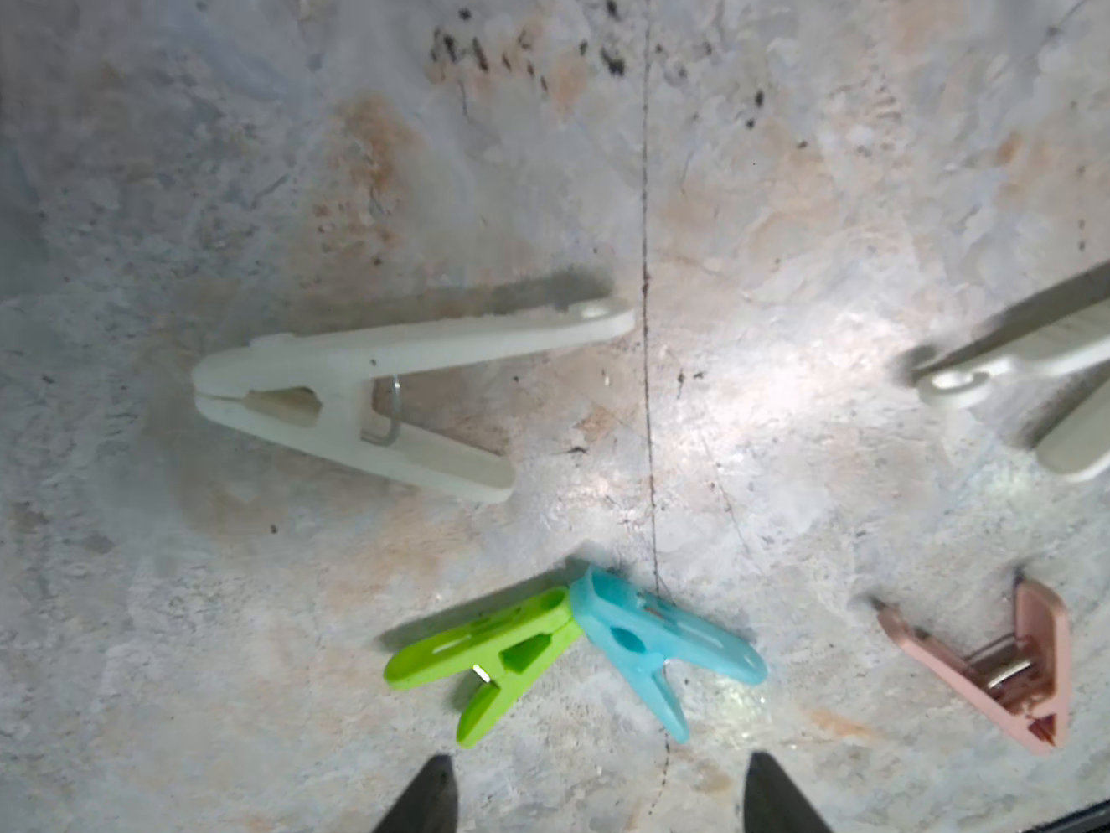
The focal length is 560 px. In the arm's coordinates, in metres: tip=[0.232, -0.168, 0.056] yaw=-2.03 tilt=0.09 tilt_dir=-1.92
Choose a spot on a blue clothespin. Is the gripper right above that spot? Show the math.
Blue clothespin: at (646, 633)
Where the gripper would land: (583, 607)
Offset right in the picture ≈ 0.015 m
Offset up in the picture ≈ -0.008 m
Picture right, in the arm's axes = (cos(yaw), sin(yaw)) = (cos(-2.03), sin(-2.03)) = (-0.443, -0.896)
Picture up, in the arm's axes = (-sin(yaw), cos(yaw)) = (0.896, -0.443)
Move = offset right * picture right + offset up * picture up = 0.015 * (-0.443, -0.896) + (-0.008) * (0.896, -0.443) = (-0.014, -0.010) m
New position = tip + move = (0.232, -0.168) + (-0.014, -0.010) = (0.218, -0.178) m
Distance to move = sqrt((-0.014)^2 + (-0.010)^2) = 0.017 m
Lined up (within 0.02 m)? 0.017 < 0.02, so yes
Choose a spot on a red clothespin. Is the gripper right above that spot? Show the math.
Red clothespin: at (1014, 680)
Where the gripper would land: (583, 607)
Offset right in the picture ≈ 0.127 m
Offset up in the picture ≈ -0.040 m
Picture right, in the arm's axes = (cos(yaw), sin(yaw)) = (cos(-2.03), sin(-2.03)) = (-0.443, -0.896)
Picture up, in the arm's axes = (-sin(yaw), cos(yaw)) = (0.896, -0.443)
Move = offset right * picture right + offset up * picture up = 0.127 * (-0.443, -0.896) + (-0.040) * (0.896, -0.443) = (-0.092, -0.096) m
New position = tip + move = (0.232, -0.168) + (-0.092, -0.096) = (0.140, -0.264) m
Distance to move = sqrt((-0.092)^2 + (-0.096)^2) = 0.133 m
Lined up (within 0.02 m)? 0.133 >= 0.02, so no
